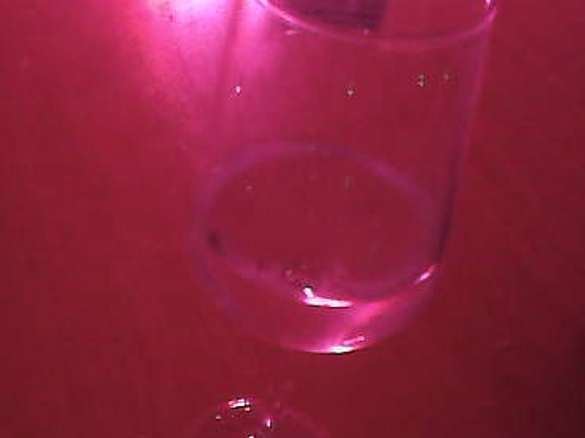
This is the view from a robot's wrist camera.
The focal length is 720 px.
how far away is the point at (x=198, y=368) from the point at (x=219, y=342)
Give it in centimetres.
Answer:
approx 2.0 centimeters
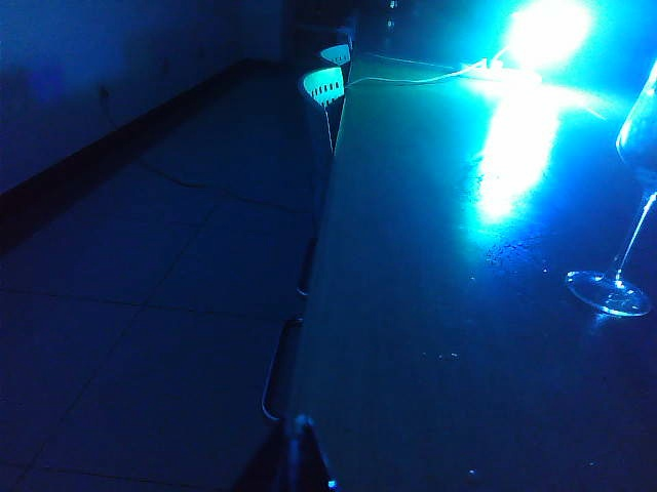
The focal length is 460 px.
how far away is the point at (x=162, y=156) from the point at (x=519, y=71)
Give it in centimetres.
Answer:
approx 190.5 centimeters
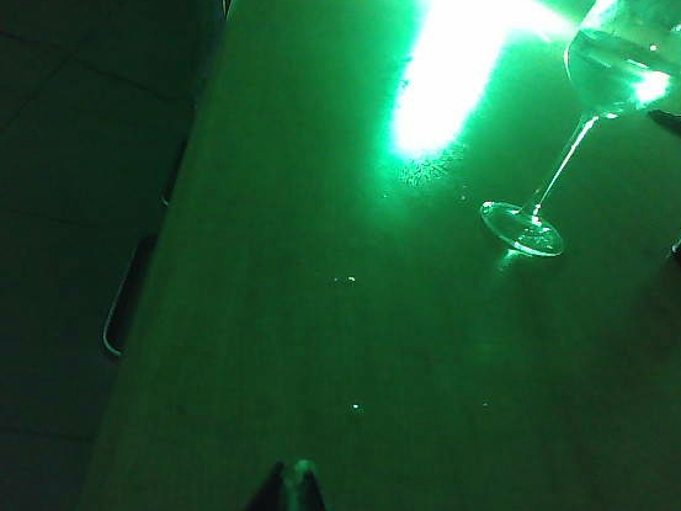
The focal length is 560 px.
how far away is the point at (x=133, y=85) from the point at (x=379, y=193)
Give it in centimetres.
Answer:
approx 186.5 centimeters
